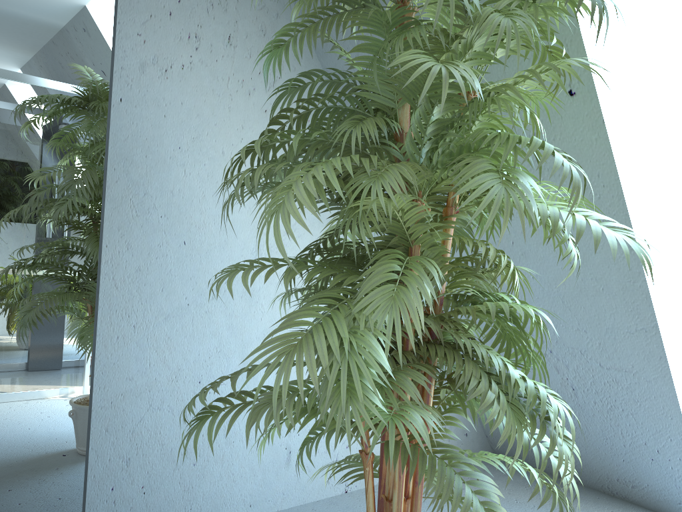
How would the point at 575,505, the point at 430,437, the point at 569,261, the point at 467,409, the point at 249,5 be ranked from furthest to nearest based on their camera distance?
the point at 467,409
the point at 575,505
the point at 249,5
the point at 430,437
the point at 569,261

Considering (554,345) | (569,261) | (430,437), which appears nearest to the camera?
(569,261)

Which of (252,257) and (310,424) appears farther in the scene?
(310,424)

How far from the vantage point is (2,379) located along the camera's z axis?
70.8 inches

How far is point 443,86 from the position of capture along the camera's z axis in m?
0.94

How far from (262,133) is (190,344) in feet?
3.47

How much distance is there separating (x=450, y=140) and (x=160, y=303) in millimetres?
1284

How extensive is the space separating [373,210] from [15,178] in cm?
129

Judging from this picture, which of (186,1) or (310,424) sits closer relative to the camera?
(186,1)

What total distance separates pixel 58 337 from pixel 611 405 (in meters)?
2.16

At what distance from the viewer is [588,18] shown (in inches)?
67.4

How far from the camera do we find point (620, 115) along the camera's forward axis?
6.09ft

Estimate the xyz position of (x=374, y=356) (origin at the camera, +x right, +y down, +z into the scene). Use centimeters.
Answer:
(6, 17, 99)

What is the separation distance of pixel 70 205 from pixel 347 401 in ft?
4.40

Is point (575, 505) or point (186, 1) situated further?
point (575, 505)

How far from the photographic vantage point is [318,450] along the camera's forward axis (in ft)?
8.41

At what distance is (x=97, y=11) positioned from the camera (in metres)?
1.93

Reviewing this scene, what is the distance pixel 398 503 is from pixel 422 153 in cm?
78

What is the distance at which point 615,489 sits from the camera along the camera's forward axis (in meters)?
2.79

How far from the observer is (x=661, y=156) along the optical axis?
205cm

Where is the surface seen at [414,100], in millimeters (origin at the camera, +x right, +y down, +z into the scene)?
(197, -416, 1578)

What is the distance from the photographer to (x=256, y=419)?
1219 millimetres

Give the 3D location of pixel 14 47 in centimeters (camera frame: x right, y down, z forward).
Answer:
(-99, -63, 179)
